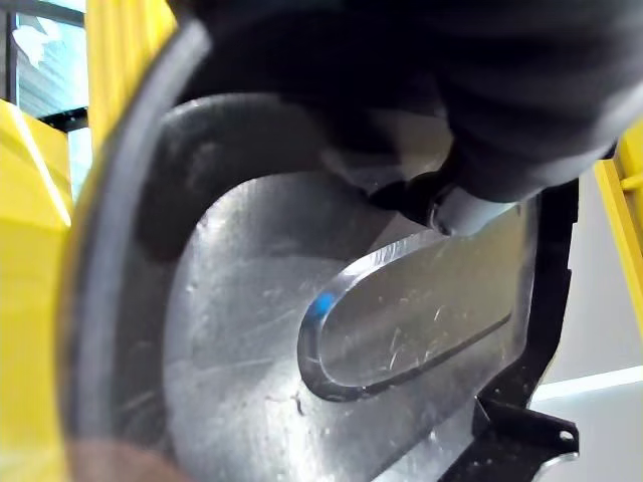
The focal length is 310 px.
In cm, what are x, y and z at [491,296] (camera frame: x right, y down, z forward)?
(8.6, 2.0, 16.7)

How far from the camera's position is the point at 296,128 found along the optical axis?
0.270 feet

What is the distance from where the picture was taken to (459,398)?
0.152 meters

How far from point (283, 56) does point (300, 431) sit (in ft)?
0.333

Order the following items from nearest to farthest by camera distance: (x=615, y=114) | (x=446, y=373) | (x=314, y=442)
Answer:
(x=615, y=114) → (x=314, y=442) → (x=446, y=373)

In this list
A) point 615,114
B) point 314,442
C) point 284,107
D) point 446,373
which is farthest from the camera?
point 446,373

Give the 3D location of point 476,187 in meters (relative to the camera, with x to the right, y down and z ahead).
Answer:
(0.038, -0.018, 0.080)

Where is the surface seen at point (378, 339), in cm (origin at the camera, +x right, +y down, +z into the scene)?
(1.8, 3.0, 11.5)

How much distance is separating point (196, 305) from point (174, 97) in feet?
0.147

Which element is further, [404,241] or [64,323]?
[404,241]

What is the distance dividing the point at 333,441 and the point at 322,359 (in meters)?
0.029

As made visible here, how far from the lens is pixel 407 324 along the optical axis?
0.125m

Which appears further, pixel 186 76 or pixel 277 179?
pixel 277 179

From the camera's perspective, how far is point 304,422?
9.7 centimetres

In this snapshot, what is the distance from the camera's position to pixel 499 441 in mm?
150

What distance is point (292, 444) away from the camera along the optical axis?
0.095 meters

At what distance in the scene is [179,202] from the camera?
0.225ft

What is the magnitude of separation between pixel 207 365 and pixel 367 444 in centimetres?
7.2

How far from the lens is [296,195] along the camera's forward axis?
87 millimetres

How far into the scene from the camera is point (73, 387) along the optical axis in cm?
5.2

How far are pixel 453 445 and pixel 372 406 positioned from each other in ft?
0.197

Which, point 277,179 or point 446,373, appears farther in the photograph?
point 446,373

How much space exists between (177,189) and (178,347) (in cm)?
3.6
